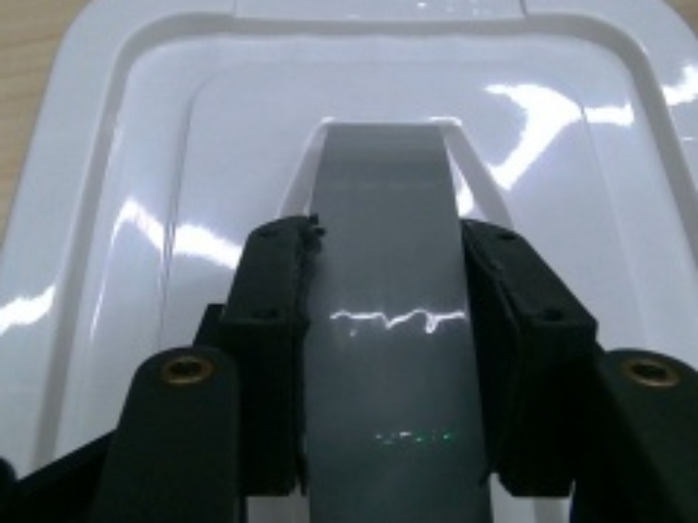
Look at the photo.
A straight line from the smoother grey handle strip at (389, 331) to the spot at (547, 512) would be six centimetres long.
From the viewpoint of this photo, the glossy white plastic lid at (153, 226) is fifteen centimetres away.
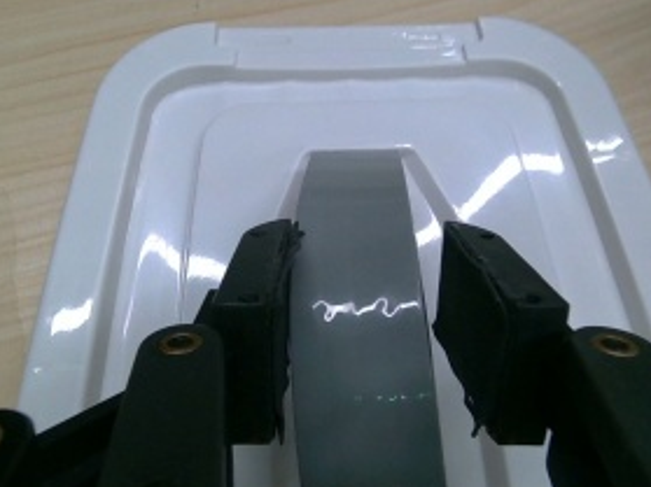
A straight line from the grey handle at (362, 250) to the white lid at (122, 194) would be nine centimetres long.
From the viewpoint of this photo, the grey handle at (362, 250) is nine centimetres away.
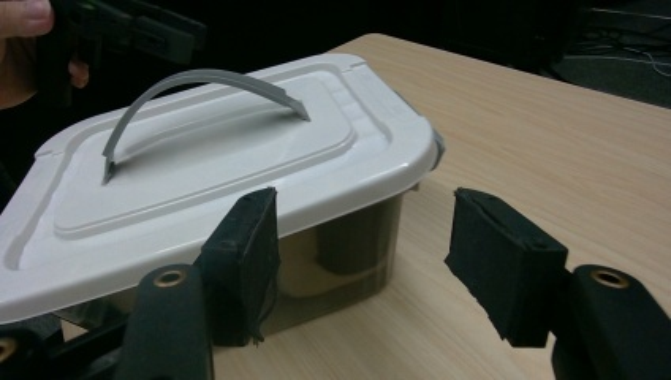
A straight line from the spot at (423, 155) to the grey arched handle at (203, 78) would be fourteen centimetres long.
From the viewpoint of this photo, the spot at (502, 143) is thirty-eight centimetres away.
